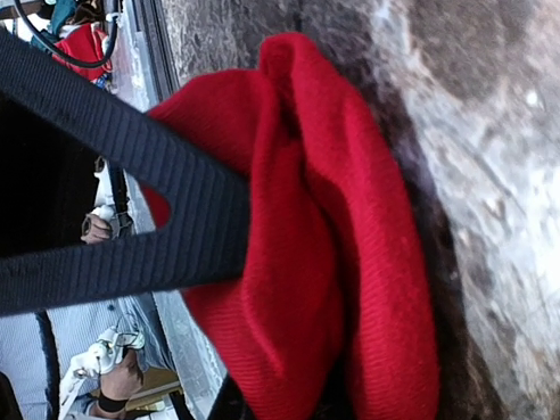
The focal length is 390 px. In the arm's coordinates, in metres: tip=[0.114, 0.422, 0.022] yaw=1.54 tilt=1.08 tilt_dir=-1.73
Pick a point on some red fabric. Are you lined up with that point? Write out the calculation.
Red fabric: at (332, 286)
Going straight down, the gripper lands at: (332, 354)
Gap right in the image ≈ 0.007 m
Gap up in the image ≈ 0.026 m
Image right, in the arm's axes = (cos(yaw), sin(yaw)) = (cos(1.54), sin(1.54)) = (0.031, 1.000)
Image up, in the arm's axes = (-sin(yaw), cos(yaw)) = (-1.000, 0.031)
Move = gap right * image right + gap up * image up = 0.007 * (0.031, 1.000) + 0.026 * (-1.000, 0.031) = (-0.026, 0.008) m
New position = tip + move = (0.114, 0.422) + (-0.026, 0.008) = (0.088, 0.430) m
Length of the move = sqrt((-0.026)^2 + 0.008^2) = 0.027 m
Lined up (within 0.02 m)? 0.027 >= 0.02, so no
